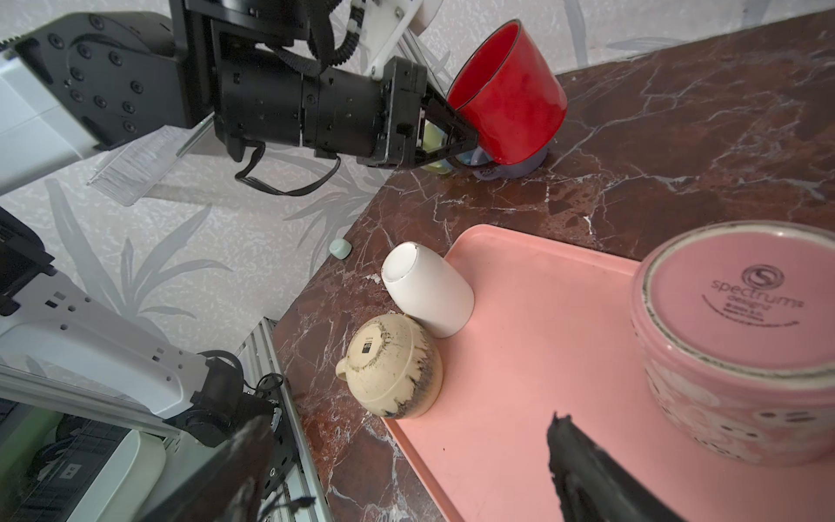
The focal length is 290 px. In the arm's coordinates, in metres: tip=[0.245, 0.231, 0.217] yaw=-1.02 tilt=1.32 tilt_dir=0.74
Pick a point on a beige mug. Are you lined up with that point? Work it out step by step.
Beige mug: pixel (393, 365)
Where the gripper would land if lowered vertically: (577, 517)
Gap right in the picture ≈ -0.108 m
Gap up in the picture ≈ 0.106 m
Picture right, in the arm's axes = (cos(yaw), sin(yaw)) = (cos(-1.02), sin(-1.02)) = (0.523, -0.852)
Picture up, in the arm's axes = (-sin(yaw), cos(yaw)) = (0.852, 0.523)
Move = gap right · picture right + gap up · picture up = -0.108 · (0.523, -0.852) + 0.106 · (0.852, 0.523) = (0.034, 0.147) m
Goal = tip + move = (0.245, 0.231) + (0.034, 0.147) = (0.279, 0.378) m
Distance to move = √(0.034² + 0.147²) = 0.151 m
Lined up (within 0.02 m)? 0.151 ≥ 0.02, so no
